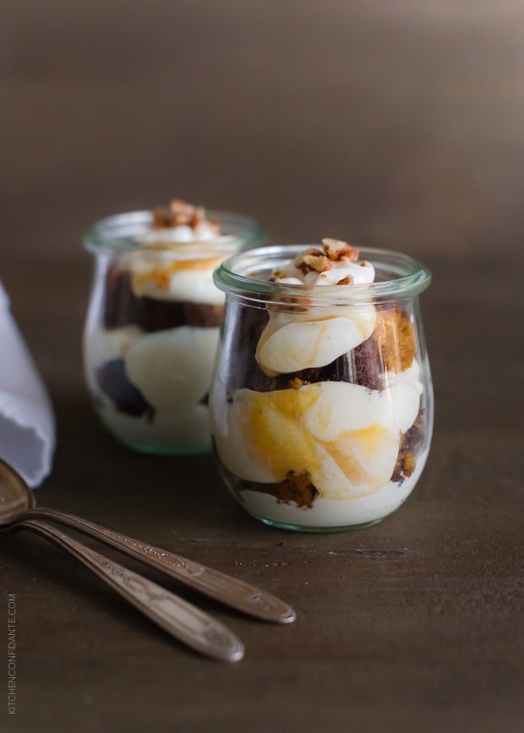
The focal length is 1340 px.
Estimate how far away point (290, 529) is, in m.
0.431
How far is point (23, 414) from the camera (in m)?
0.472
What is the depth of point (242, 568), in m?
0.406
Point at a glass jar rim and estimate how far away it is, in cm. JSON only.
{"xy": [324, 295], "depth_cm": 40.2}
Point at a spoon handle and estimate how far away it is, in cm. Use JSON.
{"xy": [182, 570], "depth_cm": 38.8}
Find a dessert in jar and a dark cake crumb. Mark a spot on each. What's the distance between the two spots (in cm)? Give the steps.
Dessert in jar: at (322, 383), depth ~ 40.3 cm
Dark cake crumb: at (289, 489), depth ~ 41.6 cm
Difference in the image plane ~ 3.4 cm
Depth difference = 41.6 - 40.3 = 1.3 cm
Distance = sqrt(difference in the image plane**2 + depth difference**2) = sqrt(3.4**2 + 1.3**2) = 3.6 cm
